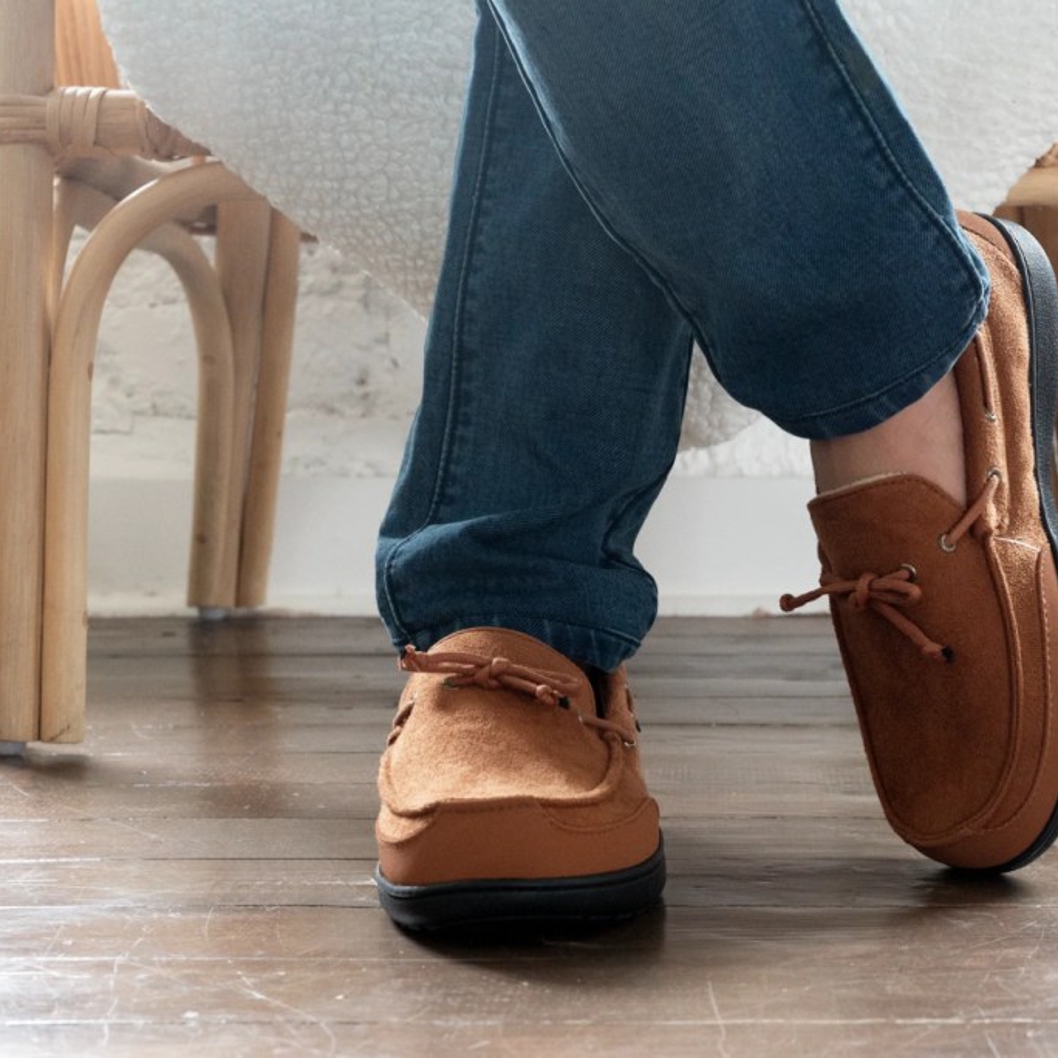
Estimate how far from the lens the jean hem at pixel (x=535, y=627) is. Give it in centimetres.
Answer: 91.2 centimetres
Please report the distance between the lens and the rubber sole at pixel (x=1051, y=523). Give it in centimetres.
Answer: 89.7 centimetres
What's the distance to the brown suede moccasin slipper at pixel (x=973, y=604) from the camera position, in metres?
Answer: 0.867 metres
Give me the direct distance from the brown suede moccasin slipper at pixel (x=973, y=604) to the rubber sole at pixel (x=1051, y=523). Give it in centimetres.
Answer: 5.6 centimetres
